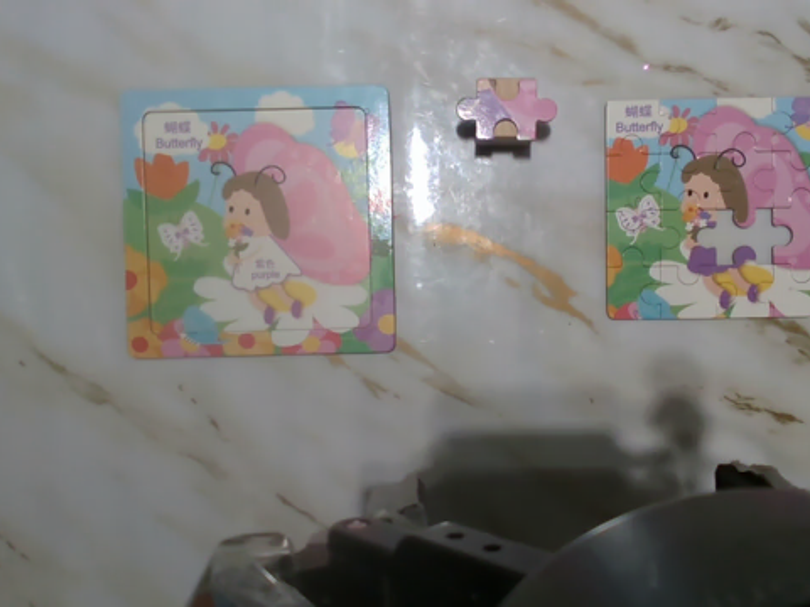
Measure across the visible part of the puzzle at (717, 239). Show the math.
True size ≈ 12.0 cm
Endpoints: (716, 100), (718, 317)
Size in pixels = √((718 − 716)² + (317 − 100)²) = 217 px
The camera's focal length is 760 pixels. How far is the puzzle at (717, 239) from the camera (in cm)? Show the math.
Distance from the camera = focal length × true size / size in pixels = 760 × 12.0 / 217 = 42.0 cm
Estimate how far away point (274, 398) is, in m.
0.427
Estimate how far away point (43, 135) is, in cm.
42.3
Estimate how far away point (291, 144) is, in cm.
42.2
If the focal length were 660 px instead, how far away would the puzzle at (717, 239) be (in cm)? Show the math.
Distance from the camera = focal length × true size / size in pixels = 660 × 12.0 / 217 = 36.5 cm
